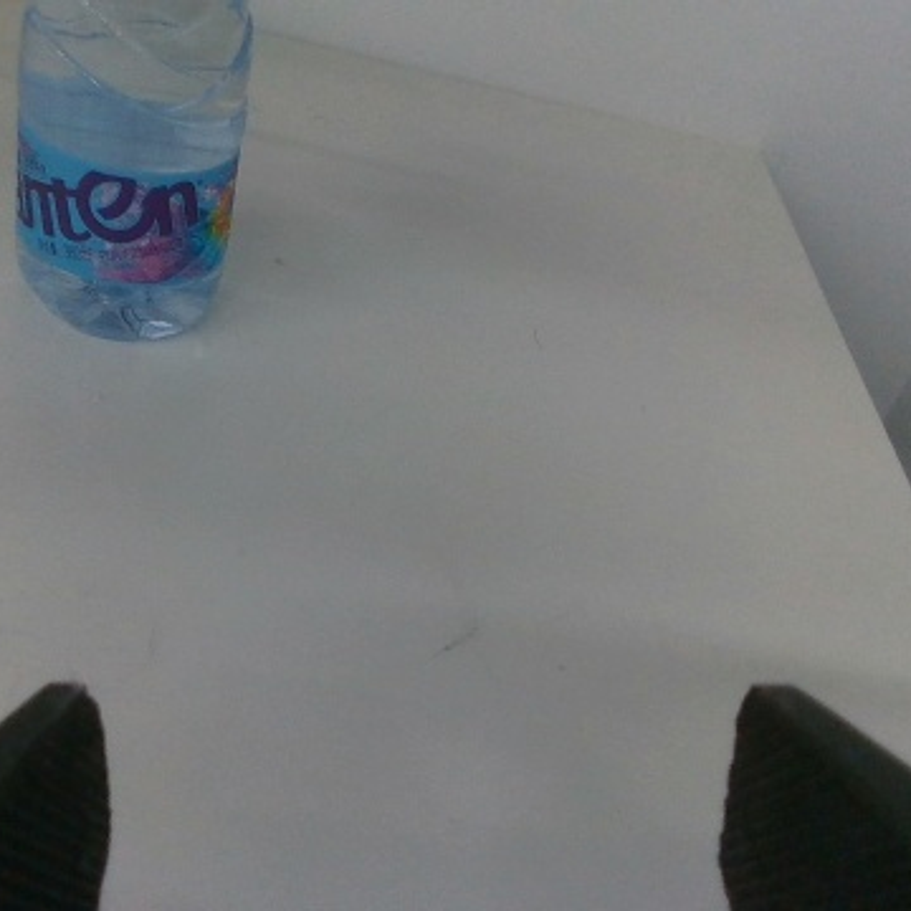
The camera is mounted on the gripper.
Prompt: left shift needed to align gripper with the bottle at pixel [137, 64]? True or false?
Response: true

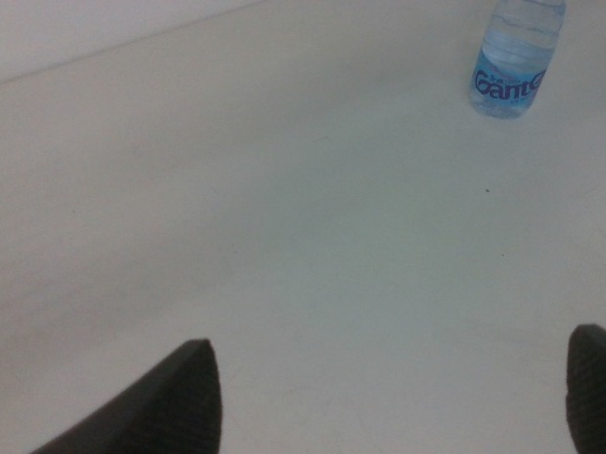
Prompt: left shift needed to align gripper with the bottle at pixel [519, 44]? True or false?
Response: false

